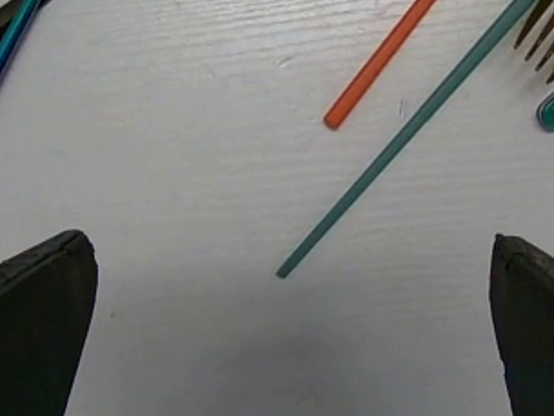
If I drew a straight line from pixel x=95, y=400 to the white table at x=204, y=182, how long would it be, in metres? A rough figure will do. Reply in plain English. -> The Euclidean distance from pixel x=95, y=400 to the white table at x=204, y=182 measures 0.10 m.
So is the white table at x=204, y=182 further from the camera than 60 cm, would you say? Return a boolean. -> False
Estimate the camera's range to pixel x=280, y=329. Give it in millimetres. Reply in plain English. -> Pixel x=280, y=329 is at a depth of 294 mm.
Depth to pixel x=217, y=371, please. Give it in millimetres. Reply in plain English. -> Pixel x=217, y=371 is at a depth of 298 mm.
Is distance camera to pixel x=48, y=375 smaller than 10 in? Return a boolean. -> True
